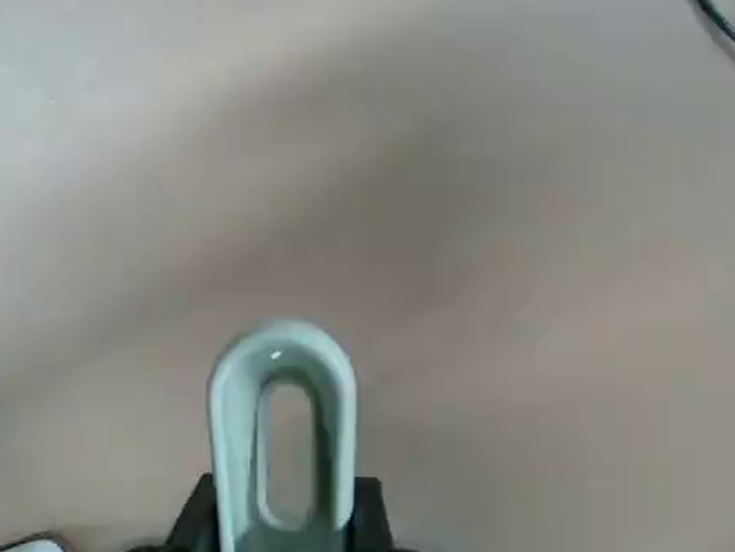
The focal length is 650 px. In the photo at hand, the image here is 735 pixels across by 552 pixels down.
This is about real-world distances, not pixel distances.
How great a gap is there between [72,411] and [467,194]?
0.28 m

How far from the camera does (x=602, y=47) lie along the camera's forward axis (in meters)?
0.41

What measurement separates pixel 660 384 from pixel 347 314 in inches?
9.87

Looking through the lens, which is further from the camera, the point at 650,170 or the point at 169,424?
the point at 650,170

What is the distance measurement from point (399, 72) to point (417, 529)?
0.32 metres

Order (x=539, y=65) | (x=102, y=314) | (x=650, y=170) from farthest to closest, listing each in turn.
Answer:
(x=650, y=170) > (x=539, y=65) > (x=102, y=314)

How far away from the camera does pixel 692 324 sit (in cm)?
48.5

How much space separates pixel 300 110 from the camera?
1.233 feet

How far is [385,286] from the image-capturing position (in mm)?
418

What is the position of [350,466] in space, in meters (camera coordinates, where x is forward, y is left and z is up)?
(0.134, 0.004, -0.040)

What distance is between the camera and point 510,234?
43.0cm

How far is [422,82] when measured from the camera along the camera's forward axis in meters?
0.39

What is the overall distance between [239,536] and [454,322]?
315 millimetres

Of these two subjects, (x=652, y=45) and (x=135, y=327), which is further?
(x=652, y=45)

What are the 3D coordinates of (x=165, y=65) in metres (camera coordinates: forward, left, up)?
(0.352, 0.111, 0.115)

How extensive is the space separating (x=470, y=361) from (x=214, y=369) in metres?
0.34

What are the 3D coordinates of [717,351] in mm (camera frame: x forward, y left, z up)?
(497, -262, -57)

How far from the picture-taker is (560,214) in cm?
43.4

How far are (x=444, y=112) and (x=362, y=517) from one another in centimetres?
31.2

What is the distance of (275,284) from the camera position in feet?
1.31

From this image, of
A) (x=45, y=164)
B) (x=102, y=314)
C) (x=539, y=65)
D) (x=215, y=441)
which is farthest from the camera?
(x=539, y=65)

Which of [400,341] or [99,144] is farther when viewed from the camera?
[400,341]

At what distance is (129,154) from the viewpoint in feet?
1.18
